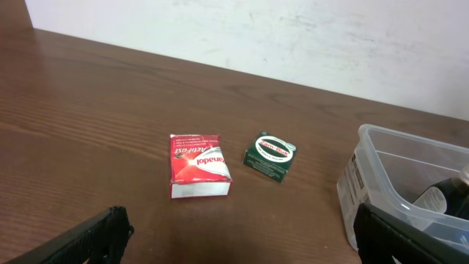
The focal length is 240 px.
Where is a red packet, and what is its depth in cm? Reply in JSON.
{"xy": [201, 178], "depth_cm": 26.7}
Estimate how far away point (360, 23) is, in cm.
50.9
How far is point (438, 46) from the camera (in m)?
0.52
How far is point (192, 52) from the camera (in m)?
0.58
